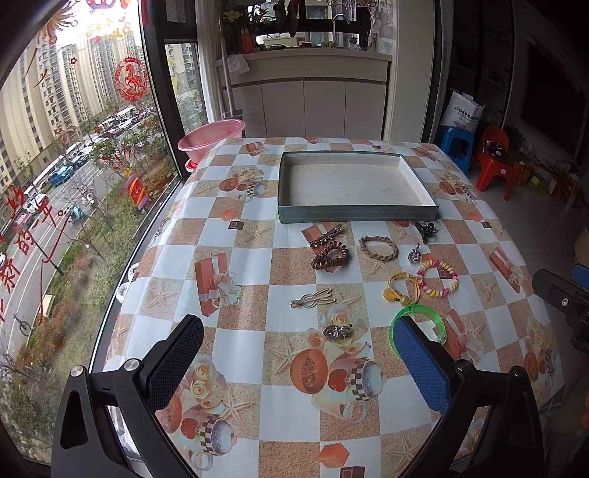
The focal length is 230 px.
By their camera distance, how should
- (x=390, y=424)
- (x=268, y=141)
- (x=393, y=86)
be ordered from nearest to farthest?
(x=390, y=424)
(x=268, y=141)
(x=393, y=86)

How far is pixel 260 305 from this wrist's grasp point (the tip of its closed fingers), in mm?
163

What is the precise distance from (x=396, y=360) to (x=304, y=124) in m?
1.635

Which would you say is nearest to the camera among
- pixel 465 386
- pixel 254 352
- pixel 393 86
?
pixel 465 386

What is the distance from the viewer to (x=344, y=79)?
3.851 feet

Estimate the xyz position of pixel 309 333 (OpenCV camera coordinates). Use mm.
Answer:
(15, 97, 256)

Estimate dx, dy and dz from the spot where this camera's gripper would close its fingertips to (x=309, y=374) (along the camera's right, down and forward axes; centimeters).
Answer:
(1.4, 10.0, 9.3)

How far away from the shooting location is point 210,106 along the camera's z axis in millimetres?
1294

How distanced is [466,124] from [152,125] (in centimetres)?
206.4

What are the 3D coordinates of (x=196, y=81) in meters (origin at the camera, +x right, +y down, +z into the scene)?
(-0.713, -1.212, 1.161)

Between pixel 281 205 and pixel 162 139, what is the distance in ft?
3.656

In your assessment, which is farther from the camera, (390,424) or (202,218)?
(202,218)

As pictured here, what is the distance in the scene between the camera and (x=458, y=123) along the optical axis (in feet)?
3.837

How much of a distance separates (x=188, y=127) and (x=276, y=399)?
1610mm

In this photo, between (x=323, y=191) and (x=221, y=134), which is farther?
(x=221, y=134)

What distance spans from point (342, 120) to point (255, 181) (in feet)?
4.321

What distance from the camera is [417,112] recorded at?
3.887 feet

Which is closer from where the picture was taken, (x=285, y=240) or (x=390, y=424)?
(x=390, y=424)

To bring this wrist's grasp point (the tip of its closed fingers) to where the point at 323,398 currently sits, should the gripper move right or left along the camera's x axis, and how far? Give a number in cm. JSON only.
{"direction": "right", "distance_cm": 2.8}

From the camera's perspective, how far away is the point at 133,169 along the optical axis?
0.815 metres

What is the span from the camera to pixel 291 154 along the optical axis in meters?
0.492

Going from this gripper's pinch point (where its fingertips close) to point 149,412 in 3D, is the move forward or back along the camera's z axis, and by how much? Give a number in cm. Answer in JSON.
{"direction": "back", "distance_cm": 8.8}

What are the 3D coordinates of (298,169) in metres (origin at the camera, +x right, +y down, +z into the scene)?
(0.004, -0.189, 0.497)

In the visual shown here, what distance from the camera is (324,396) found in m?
0.205

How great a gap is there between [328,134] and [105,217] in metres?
1.518

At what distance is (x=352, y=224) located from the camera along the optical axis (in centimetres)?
37.4

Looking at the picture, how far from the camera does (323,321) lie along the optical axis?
0.265m
